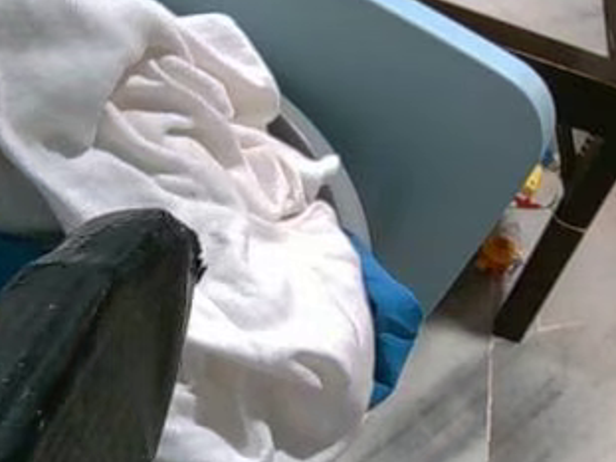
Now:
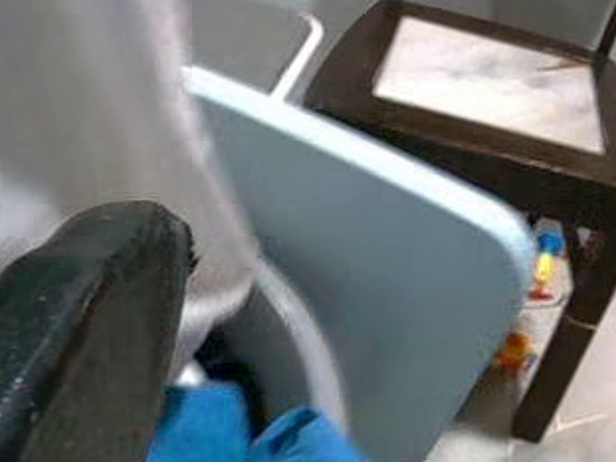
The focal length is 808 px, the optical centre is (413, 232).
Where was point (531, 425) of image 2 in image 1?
[513, 325]
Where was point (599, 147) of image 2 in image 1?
[604, 51]
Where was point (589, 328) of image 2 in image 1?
[578, 231]
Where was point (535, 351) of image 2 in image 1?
[521, 257]
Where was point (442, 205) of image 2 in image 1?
[471, 56]
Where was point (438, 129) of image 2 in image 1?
hidden
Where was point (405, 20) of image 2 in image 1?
out of view
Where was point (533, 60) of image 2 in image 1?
out of view
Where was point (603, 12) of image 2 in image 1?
out of view
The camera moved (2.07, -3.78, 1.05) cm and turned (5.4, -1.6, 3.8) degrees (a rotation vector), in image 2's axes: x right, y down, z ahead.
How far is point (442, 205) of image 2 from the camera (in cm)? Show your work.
Match in image 1: (471, 56)
Lens distortion: small
Without the rotation = (471, 56) rotated by (-5.4, 1.6, -3.8) degrees = (483, 130)
Disparity in y = 130 − 205 = -75 px
Pixels from centre = 130 − 232 = -102 px
Depth = (focal length × move down − pixels from centre × move ahead) / disparity = (808 × (-3.78) − (-102) × 1.05) / (-75) = (-3054.24 − (-107.1)) / (-75) = -2947.14 / (-75) = 39.3 cm
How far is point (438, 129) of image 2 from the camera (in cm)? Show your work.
Match in image 1: hidden, so can't triangulate
Depth by eye ≈ 85.5 cm
